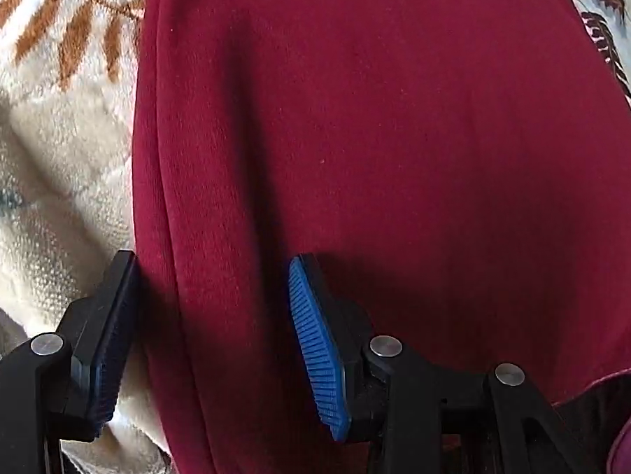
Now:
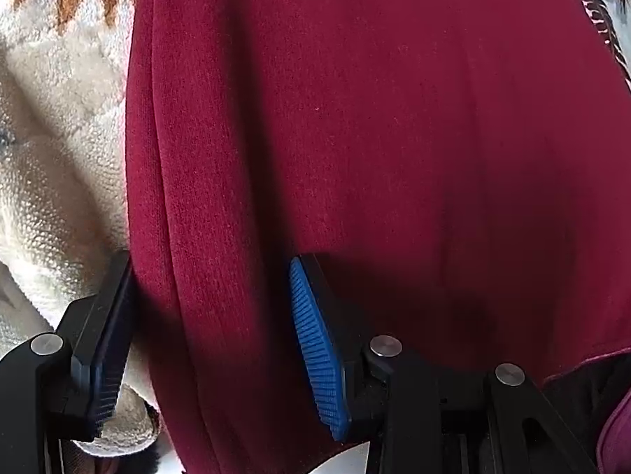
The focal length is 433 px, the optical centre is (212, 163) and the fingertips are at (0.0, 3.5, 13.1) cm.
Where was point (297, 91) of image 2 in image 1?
[301, 144]
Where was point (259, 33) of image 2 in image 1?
[263, 84]
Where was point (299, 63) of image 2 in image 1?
[303, 114]
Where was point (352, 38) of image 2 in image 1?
[355, 84]
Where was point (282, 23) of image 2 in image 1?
[285, 71]
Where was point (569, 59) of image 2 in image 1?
[568, 79]
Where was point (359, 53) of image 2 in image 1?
[362, 100]
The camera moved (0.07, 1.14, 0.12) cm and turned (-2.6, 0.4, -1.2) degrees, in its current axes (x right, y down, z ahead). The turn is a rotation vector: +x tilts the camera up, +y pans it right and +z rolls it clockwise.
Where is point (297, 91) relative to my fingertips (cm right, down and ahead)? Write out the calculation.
Same point in image 1: (301, 144)
Lens distortion: small
Corrected for the turn = (301, 144) rotated by (2.6, -0.4, 1.2) degrees = (299, 126)
Disparity in y = 126 - 91 = 35 px
Pixels from centre = 126 - 163 = -37 px
Depth = (focal length * move down - pixels from centre * move ahead) / disparity = (433 * 1.14 - (-37) * 0.12) / 35 = (493.62 - (-4.44)) / 35 = 498.06 / 35 = 14.2 cm
Right of the camera = (x - centre x) * depth / focal length = (297 - 212) * 14.2 / 433 = 2.8 cm
Down from the camera = (y - centre y) * depth / focal length = (91 - 163) * 14.2 / 433 = -2.4 cm
Offset = (right, down, depth) - fingertips = (2.8, -2.4, 14.2) - (0.0, 3.5, 13.1) = (2.8, -5.9, 1.1) cm
Would closing now pinch that exact spot? no
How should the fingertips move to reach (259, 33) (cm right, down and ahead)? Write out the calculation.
Same point in image 1: (263, 84)
Lens distortion: too large to triangulate
Depth: about 14.2 cm
Right of the camera = (x - centre x) * depth / focal length = (259 - 212) * 14.2 / 433 = 1.5 cm
Down from the camera = (y - centre y) * depth / focal length = (33 - 163) * 14.2 / 433 = -4.3 cm
Offset = (right, down, depth) - fingertips = (1.5, -4.3, 14.2) - (0.0, 3.5, 13.1) = (1.5, -7.8, 1.1) cm
Would closing now pinch that exact spot? no
